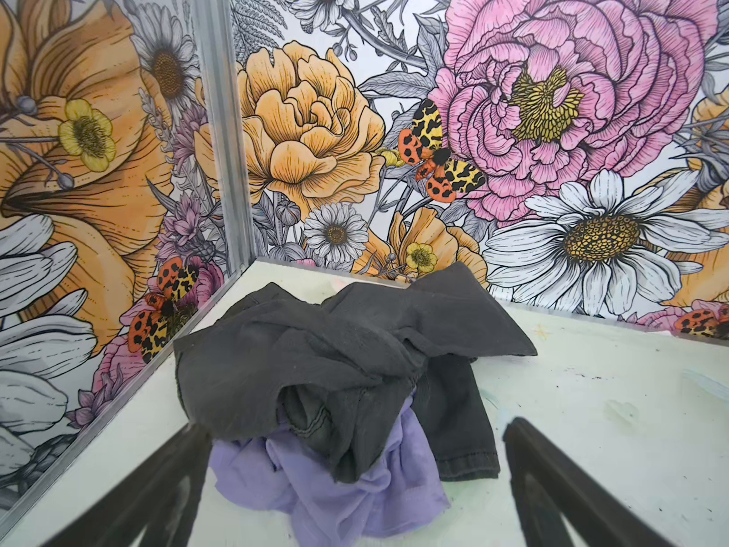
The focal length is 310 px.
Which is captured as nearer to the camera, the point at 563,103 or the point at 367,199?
the point at 563,103

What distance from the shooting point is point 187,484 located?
0.084 meters

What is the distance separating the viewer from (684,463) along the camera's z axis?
0.352m

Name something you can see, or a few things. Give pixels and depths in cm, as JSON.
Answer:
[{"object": "lavender cloth", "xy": [334, 488], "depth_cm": 25.5}]

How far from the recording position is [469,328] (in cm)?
37.4

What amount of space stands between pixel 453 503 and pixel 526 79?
0.492m

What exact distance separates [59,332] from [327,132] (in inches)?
16.70

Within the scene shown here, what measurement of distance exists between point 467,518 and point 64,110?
1.713 ft

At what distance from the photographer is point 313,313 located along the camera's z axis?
295mm

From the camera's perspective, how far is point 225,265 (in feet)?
1.989

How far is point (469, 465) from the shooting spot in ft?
0.996

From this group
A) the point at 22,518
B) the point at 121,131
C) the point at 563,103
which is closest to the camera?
the point at 22,518

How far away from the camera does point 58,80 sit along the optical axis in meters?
0.274

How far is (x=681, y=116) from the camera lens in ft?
1.357

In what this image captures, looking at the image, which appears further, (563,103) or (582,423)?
(563,103)

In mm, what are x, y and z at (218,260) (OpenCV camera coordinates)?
(-279, -24, 581)

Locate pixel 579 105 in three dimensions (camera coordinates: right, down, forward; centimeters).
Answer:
(30.0, -22.0, 42.7)

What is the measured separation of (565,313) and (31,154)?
2.501 ft
